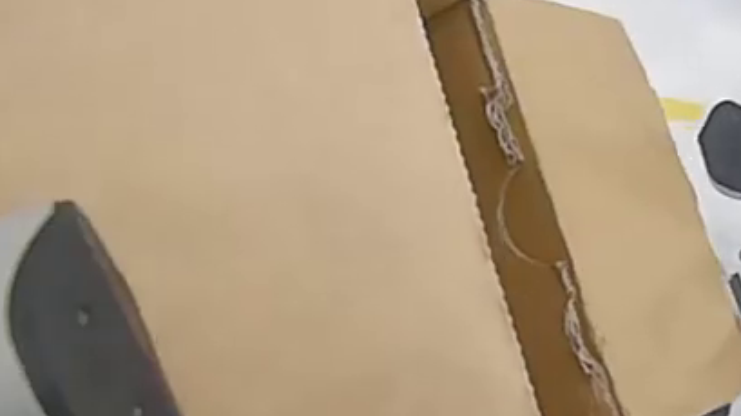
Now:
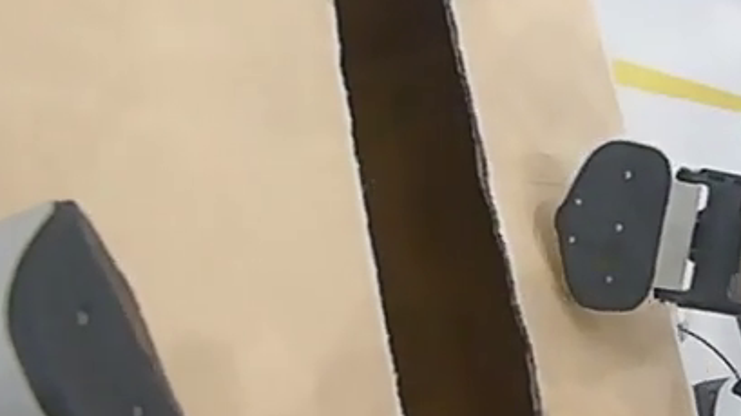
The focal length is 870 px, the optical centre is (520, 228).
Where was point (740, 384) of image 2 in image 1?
out of view
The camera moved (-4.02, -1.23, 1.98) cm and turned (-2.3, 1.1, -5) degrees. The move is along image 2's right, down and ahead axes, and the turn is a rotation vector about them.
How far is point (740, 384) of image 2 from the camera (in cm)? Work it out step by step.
Match in image 1: out of view, so can't triangulate
Estimated depth: about 212.3 cm
